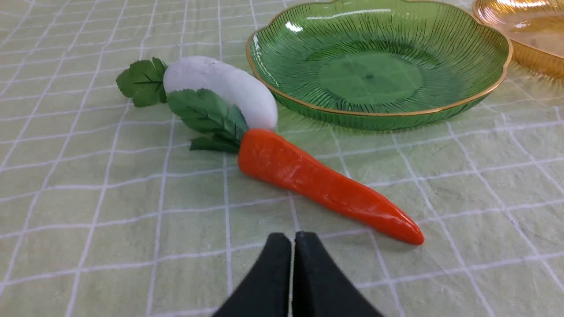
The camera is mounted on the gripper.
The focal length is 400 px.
Is the spot at pixel (355,165) located more distant from the camera compared to the spot at pixel (66,130)? Write 1 for yes and 0 for no.

0

How far away does the spot at pixel (142,182) sit from the point where this was shot?

311 millimetres.

Looking at this photo, would you say the spot at pixel (513,110) is nearer to the camera than the spot at pixel (474,193)? Write 1 for yes and 0 for no.

0

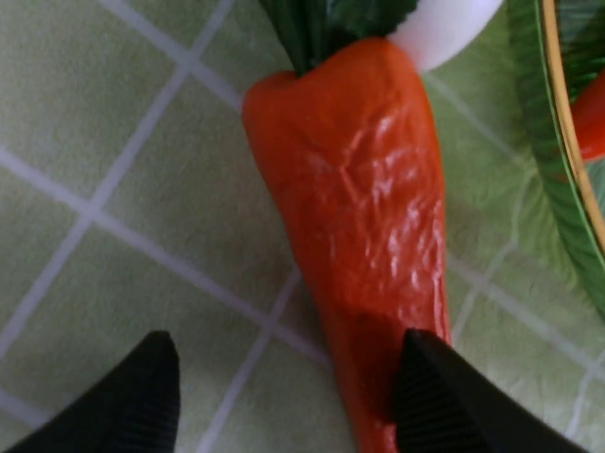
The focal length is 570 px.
Is the spot at pixel (268,68) located more distant from the camera compared to the spot at pixel (301,175)? Write 1 for yes and 0 for no.

1

How far away does the spot at pixel (149,177) sit from the point where this was shot?

122 millimetres.

Looking at this photo, would you say the spot at pixel (374,349) is nearer to the camera than the spot at pixel (486,211)? Write 1 for yes and 0 for no.

1

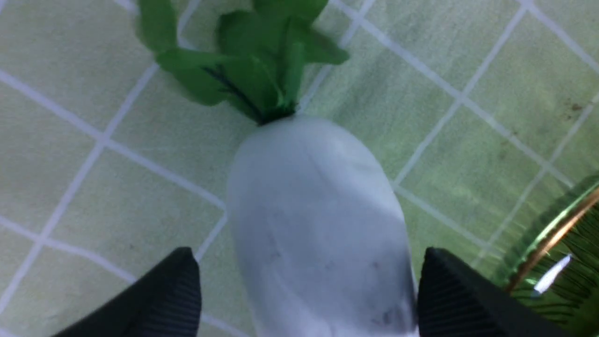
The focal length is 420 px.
Is the spot at pixel (469,92) located more distant from the camera compared to the spot at pixel (33,29)? Write 1 for yes and 0 for no.

1

How far away does the spot at pixel (366,120) sit from the point where this was shot?

149 millimetres.

Looking at this photo, would you say the spot at pixel (288,186) is nearer to the camera than the spot at pixel (385,31)? Write 1 for yes and 0 for no.

1

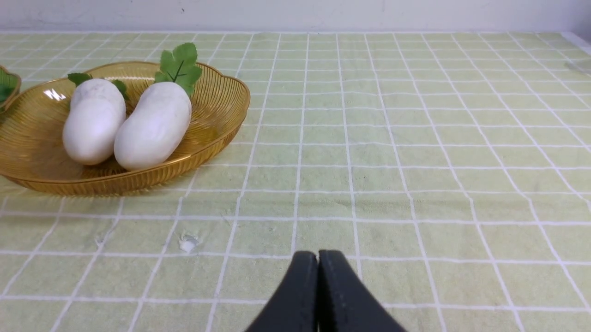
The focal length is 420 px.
Is the spot at pixel (57,195) located more distant from the camera compared to the spot at pixel (452,92)? Write 1 for yes and 0 for no.

0

How far away does the spot at pixel (2,113) sit from the point where this was shot?

415 millimetres.

Looking at this photo, would you say the spot at pixel (40,252) is nearer to the camera than the spot at pixel (48,45)? Write 1 for yes and 0 for no.

1

